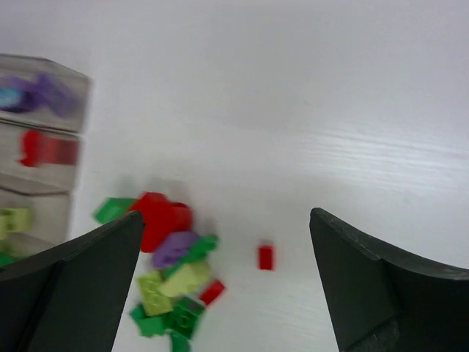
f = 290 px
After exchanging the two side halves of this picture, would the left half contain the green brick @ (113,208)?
No.

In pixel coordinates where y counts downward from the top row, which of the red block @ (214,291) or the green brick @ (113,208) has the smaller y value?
The green brick.

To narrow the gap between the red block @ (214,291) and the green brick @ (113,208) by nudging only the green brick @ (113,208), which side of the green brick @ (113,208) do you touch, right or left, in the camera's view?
Left.

